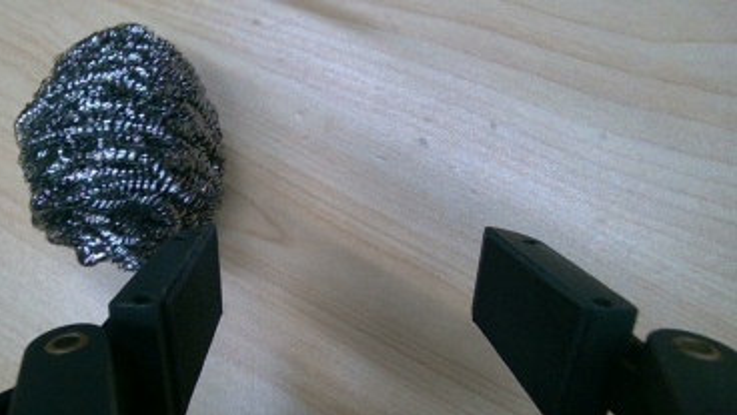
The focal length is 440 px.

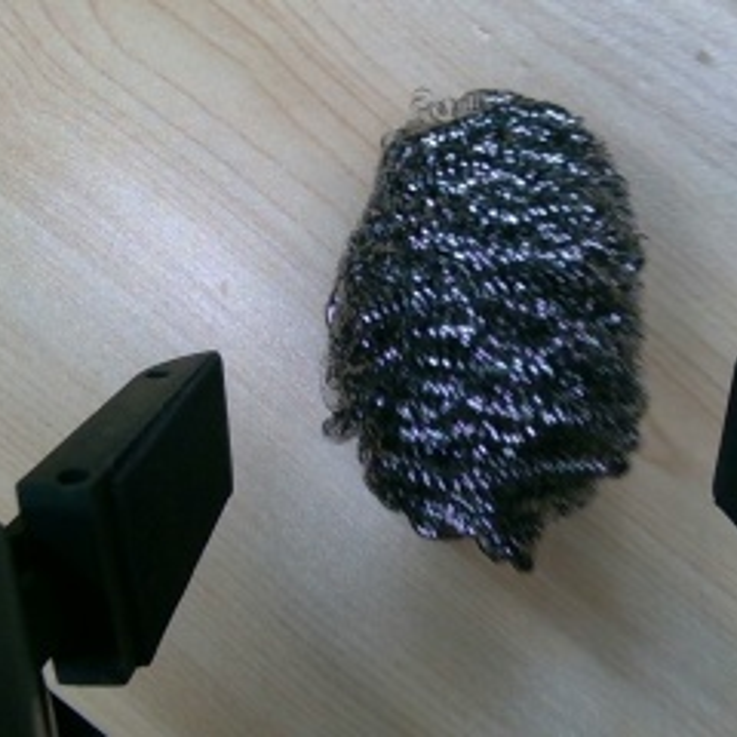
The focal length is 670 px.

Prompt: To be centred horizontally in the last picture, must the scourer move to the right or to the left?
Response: left

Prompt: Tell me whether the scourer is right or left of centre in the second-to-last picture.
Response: left

